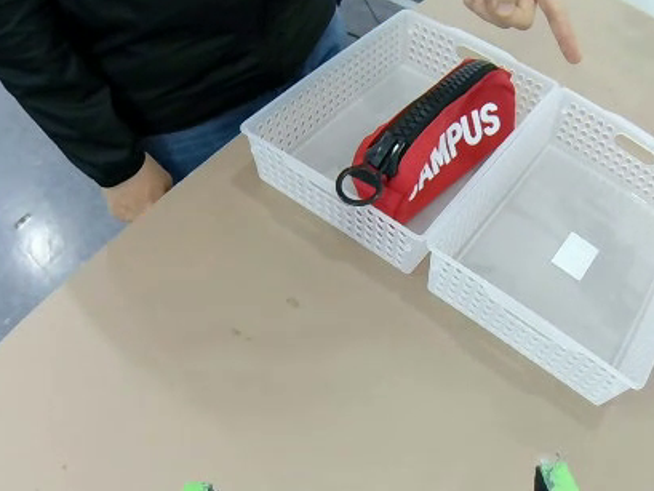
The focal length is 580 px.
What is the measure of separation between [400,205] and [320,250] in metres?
0.088

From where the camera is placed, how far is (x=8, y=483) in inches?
16.25

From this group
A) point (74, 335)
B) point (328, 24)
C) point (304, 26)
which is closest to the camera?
point (74, 335)

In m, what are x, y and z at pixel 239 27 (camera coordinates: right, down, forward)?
(-0.096, -0.238, 0.597)

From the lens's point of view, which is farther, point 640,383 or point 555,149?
point 555,149

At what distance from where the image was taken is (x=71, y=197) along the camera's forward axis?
175.2cm

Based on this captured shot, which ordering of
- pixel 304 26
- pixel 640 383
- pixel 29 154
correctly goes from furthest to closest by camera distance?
1. pixel 29 154
2. pixel 304 26
3. pixel 640 383

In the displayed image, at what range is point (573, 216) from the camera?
0.579m

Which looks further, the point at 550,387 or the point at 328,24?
the point at 328,24

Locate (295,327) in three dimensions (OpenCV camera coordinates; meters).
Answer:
(-0.028, 0.072, 0.505)

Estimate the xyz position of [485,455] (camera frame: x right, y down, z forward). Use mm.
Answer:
(130, 170, 440)

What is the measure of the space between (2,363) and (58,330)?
0.065 meters

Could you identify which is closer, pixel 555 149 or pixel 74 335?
pixel 74 335

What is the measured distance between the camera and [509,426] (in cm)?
45.5

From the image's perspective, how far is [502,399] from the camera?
0.468 metres

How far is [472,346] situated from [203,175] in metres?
0.326

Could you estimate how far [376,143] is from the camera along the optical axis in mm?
501

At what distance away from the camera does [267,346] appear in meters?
0.494

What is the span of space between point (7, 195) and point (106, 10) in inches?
60.38

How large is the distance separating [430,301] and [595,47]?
53.3 centimetres

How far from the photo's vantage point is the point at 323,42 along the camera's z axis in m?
0.772

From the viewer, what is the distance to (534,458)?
17.25 inches

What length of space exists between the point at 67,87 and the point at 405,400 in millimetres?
428
